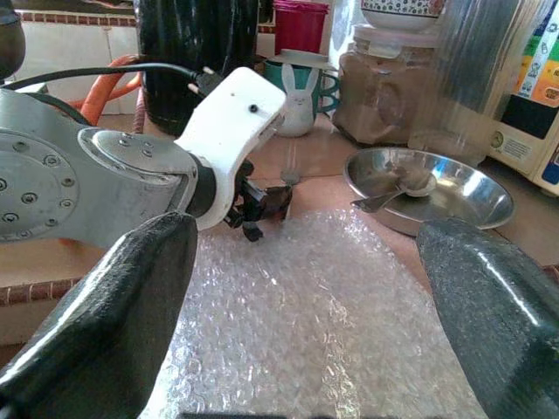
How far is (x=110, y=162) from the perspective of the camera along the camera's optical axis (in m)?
0.165

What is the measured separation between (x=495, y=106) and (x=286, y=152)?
253 mm

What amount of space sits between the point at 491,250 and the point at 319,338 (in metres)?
0.143

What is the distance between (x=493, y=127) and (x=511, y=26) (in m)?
0.107

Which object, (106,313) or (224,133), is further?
(224,133)

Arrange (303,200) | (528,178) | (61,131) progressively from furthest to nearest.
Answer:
1. (528,178)
2. (303,200)
3. (61,131)

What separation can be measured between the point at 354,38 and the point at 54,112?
420mm

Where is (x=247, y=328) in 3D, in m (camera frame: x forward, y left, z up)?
(0.200, 0.019, -0.071)

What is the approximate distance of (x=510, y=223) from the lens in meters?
0.348

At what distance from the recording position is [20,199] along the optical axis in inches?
5.60

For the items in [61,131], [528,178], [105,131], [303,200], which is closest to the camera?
[61,131]

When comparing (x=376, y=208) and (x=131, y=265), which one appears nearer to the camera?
(x=131, y=265)

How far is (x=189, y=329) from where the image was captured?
0.200 meters

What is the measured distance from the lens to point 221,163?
0.232 meters

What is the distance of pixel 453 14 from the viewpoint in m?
0.392

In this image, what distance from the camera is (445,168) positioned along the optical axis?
0.394m

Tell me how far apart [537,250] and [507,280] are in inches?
12.50

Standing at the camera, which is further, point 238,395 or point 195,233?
point 238,395

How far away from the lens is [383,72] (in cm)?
43.1

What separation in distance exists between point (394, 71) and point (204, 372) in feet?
1.302

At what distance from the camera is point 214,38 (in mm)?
402

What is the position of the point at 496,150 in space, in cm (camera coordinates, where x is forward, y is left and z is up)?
(42.6, -26.5, 6.7)

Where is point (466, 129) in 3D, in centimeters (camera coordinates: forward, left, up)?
(41.5, -22.2, 9.0)
